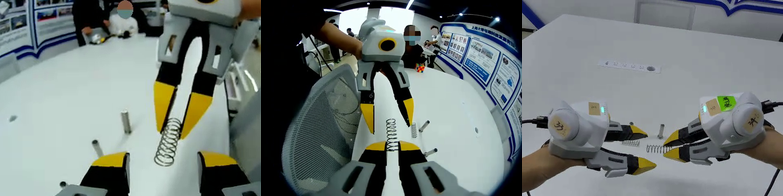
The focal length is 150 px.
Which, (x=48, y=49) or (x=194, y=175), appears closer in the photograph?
(x=194, y=175)

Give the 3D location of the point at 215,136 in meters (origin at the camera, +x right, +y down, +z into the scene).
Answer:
(0.176, 0.087, 0.272)

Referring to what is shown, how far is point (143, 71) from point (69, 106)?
33.7 centimetres

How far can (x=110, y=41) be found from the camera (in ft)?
4.49

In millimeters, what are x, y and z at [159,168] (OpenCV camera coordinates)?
(45, 125, 236)

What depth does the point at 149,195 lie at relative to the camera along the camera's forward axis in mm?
195

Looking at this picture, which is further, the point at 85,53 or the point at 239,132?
the point at 85,53

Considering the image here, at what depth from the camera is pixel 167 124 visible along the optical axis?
14.2 cm

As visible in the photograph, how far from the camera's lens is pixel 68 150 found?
0.29 meters

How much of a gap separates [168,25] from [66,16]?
2.59m

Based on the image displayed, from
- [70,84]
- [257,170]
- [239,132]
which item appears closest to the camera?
[257,170]

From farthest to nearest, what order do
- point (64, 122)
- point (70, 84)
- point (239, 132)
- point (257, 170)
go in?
point (70, 84), point (64, 122), point (239, 132), point (257, 170)

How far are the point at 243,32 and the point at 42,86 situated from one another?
1.47m

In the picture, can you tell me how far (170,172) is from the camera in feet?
0.74

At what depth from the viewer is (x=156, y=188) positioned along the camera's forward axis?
0.671 feet

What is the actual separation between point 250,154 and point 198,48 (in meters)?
0.89

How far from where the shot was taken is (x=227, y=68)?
0.12 metres

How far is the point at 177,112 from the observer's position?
0.36 metres

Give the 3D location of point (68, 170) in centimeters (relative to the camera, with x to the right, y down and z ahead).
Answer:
(-12.4, 13.9, 24.4)

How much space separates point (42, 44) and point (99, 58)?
1.70m

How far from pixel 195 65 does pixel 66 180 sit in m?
0.66

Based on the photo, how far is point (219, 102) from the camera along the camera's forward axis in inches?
14.53

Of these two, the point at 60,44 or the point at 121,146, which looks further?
the point at 60,44
